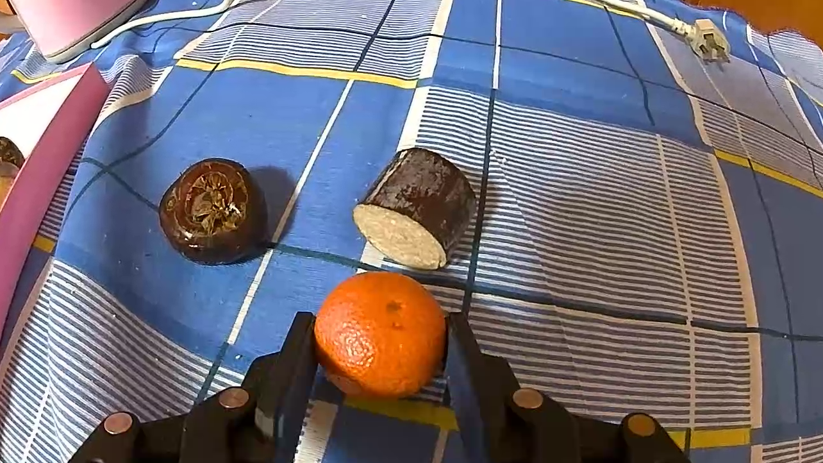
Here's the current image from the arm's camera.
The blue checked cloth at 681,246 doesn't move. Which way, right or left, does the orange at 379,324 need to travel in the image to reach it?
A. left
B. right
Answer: B.
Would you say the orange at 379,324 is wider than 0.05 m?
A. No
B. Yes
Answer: A.
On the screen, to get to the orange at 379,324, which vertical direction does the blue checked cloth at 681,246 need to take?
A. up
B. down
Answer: B.
